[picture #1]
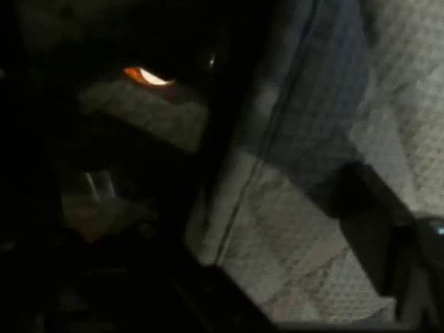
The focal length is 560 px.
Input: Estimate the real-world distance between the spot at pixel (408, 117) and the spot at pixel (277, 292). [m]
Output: 0.068 meters
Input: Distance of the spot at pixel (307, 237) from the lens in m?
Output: 0.177 meters
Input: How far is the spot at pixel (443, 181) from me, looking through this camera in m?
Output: 0.183 meters
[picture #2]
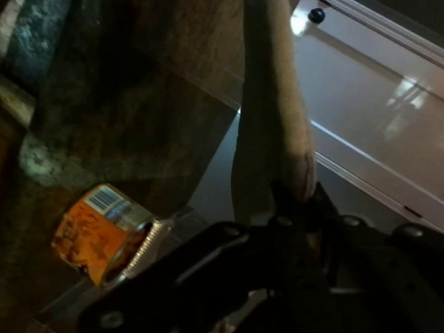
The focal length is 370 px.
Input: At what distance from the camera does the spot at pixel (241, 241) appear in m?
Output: 0.115 meters
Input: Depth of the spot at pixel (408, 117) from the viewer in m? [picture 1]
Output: 0.163 meters
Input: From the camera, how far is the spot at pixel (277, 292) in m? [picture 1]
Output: 0.186 meters
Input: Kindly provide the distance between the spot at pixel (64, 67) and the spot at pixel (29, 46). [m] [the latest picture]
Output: 0.088 meters
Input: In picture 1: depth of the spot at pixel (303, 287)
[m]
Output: 0.189 meters
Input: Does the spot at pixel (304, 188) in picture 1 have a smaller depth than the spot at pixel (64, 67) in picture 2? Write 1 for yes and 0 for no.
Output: 1
